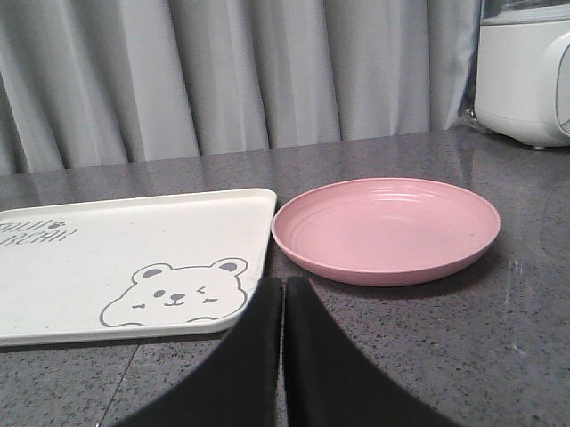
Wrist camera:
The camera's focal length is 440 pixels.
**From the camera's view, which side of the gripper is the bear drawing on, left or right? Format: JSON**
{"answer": "left"}

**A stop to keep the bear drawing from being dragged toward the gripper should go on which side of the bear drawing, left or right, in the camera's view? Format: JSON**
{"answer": "right"}

